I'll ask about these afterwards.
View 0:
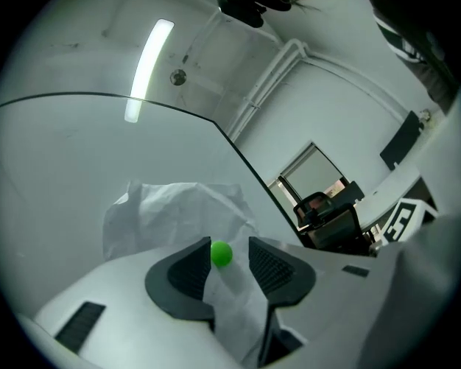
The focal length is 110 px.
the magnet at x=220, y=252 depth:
0.114 m
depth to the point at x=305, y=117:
1.337 m
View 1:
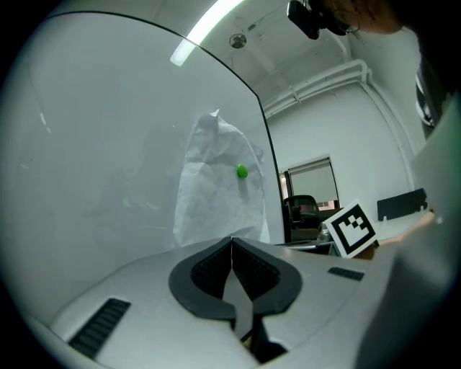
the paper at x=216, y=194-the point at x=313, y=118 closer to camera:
The paper at x=216, y=194
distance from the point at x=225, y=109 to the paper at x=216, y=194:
0.217 m
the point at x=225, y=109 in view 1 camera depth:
0.239 m
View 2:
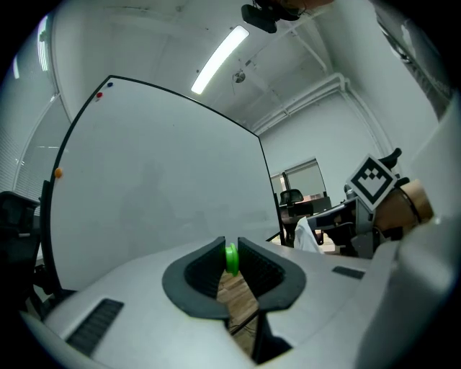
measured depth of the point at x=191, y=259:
0.064 m
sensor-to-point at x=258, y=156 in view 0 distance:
2.081 m
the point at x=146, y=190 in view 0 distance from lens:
0.115 m
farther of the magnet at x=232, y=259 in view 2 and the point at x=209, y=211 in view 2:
The point at x=209, y=211 in view 2
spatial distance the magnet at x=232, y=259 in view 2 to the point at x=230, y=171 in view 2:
0.513 m
